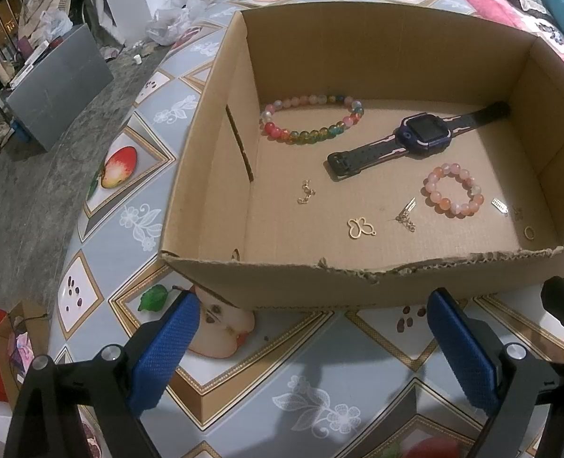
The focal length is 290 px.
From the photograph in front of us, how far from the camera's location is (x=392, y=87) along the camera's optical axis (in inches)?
9.75

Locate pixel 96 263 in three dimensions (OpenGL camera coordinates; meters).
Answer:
(-0.175, -0.034, -0.232)

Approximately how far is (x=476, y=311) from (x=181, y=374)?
0.732ft

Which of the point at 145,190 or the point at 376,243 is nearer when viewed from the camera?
the point at 376,243

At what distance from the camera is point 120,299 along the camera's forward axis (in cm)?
21.5

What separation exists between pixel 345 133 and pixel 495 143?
16.3 centimetres

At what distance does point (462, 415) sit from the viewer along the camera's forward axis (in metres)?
0.14

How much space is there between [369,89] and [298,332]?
0.23 metres

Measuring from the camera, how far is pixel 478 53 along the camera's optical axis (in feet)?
0.63

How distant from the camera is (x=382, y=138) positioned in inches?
9.78

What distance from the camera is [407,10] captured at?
6.85 inches

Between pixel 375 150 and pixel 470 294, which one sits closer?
pixel 470 294

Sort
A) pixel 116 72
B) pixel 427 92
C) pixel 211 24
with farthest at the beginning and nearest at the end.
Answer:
pixel 116 72 → pixel 211 24 → pixel 427 92

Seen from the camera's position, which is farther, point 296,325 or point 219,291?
point 296,325

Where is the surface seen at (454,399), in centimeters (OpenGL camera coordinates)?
(11.6, -12.3, -15.0)

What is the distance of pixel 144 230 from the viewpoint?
24.1 cm

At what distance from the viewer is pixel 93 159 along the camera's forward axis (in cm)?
98.0

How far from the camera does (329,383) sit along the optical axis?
17.2 cm

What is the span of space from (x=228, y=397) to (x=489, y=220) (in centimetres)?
24.8

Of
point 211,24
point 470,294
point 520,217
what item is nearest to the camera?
point 470,294

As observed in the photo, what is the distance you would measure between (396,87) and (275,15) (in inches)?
5.42

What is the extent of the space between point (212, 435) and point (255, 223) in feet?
0.55

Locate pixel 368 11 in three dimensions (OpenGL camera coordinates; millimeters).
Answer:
(66, 180, -183)
